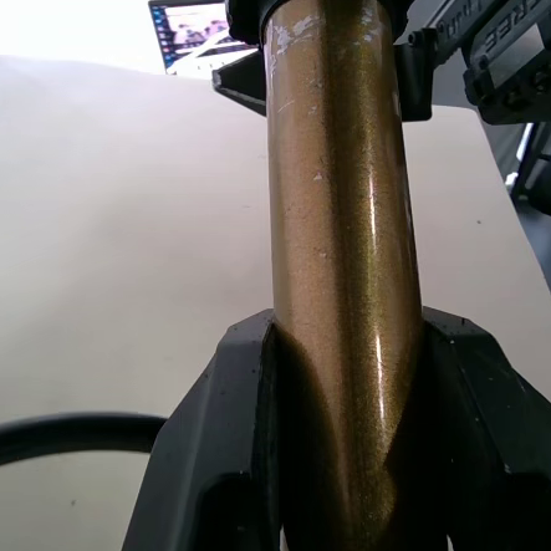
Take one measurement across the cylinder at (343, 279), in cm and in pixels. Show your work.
True span ≈ 2.6 cm
Endpoints: (274, 282), (417, 276)
Span in pixels = √((417 − 274)² + (282 − 276)²) = 143 px
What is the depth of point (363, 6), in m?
0.097
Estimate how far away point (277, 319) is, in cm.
8.7
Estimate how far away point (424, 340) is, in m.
0.083
